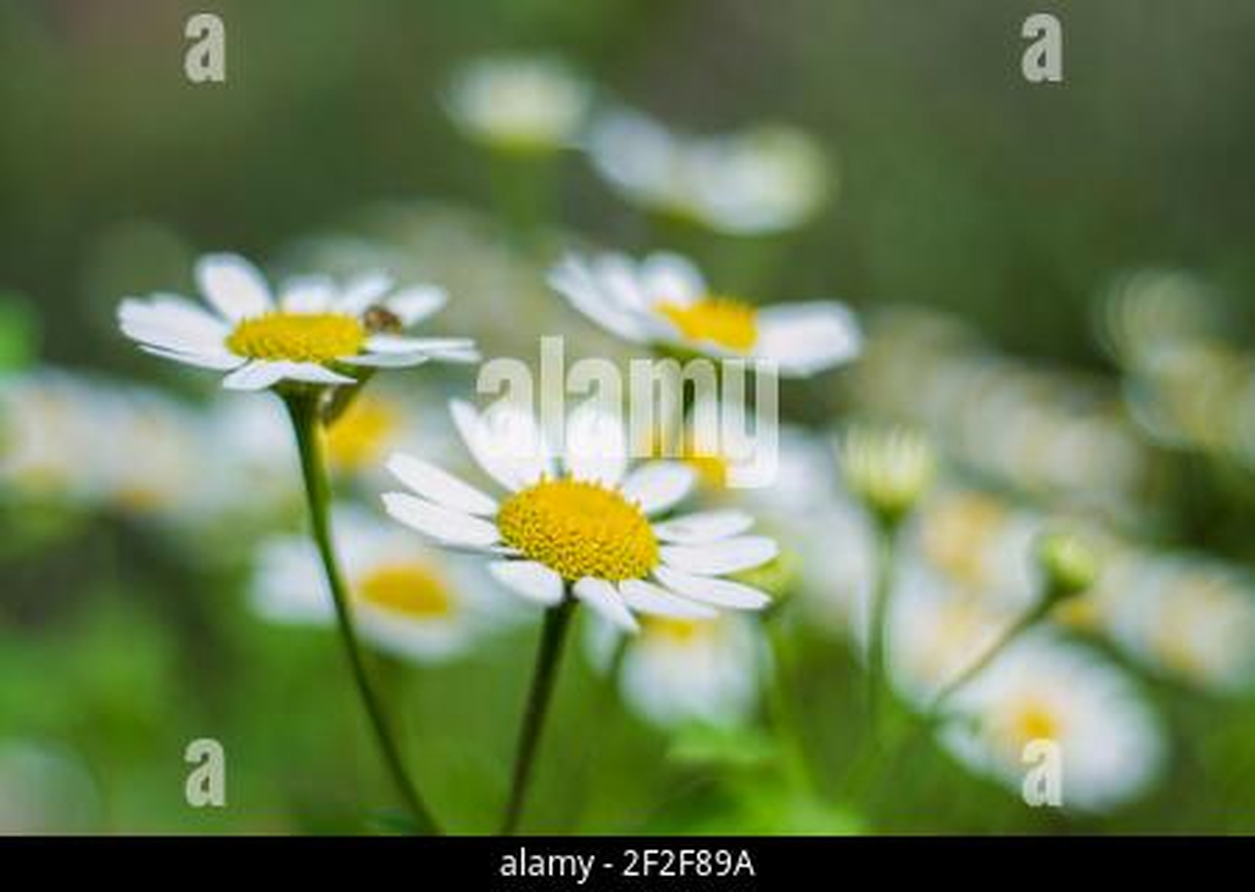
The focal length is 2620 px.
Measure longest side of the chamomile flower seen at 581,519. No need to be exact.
2 cm
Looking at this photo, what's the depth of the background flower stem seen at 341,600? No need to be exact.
13 cm
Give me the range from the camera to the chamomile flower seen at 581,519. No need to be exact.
13 cm
